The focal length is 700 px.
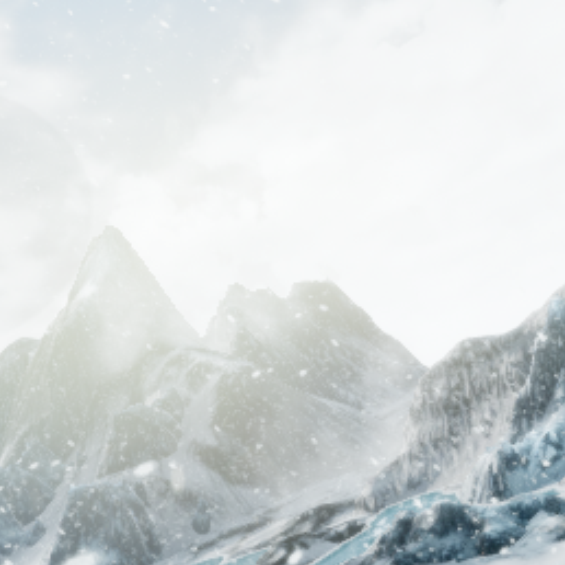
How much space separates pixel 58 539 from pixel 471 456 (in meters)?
27.6

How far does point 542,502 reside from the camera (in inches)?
721

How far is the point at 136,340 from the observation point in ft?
234

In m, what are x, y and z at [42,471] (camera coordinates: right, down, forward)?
(-20.87, 16.15, 62.61)

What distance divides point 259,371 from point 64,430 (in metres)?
20.6

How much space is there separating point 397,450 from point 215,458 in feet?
44.2

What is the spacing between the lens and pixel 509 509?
18636 mm

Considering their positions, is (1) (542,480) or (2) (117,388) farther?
(2) (117,388)

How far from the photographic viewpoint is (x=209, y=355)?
6507 centimetres

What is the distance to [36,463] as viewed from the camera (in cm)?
6328

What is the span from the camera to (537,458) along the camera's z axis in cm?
2375

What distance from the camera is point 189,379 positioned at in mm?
62358

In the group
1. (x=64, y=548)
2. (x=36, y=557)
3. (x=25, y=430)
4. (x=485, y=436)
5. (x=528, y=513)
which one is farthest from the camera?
(x=25, y=430)

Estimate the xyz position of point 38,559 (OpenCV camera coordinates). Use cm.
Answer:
(-1633, 1818, 4878)

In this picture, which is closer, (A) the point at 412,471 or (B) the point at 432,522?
(B) the point at 432,522

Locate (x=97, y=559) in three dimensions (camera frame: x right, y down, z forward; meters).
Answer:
(-11.00, 16.13, 43.35)

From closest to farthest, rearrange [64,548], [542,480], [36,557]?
[542,480]
[64,548]
[36,557]

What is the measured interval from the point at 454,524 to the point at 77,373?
5749 cm

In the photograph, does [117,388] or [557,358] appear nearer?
[557,358]

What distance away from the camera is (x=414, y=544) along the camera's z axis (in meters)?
19.0

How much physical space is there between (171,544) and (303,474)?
10.6 metres

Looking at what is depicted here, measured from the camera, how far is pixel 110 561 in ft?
141

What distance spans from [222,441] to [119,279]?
106 ft
